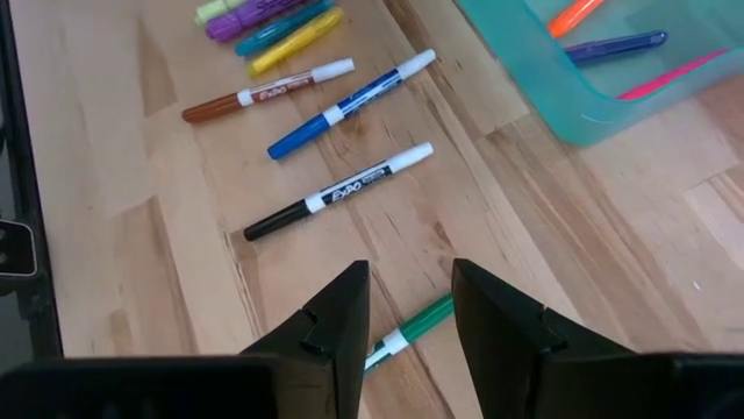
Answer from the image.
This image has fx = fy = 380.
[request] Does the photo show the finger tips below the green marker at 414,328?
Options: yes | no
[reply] no
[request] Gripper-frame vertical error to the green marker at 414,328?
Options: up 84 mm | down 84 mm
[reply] down 84 mm
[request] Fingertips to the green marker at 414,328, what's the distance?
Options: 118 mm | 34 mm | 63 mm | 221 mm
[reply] 118 mm
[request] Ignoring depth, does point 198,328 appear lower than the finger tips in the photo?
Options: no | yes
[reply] yes
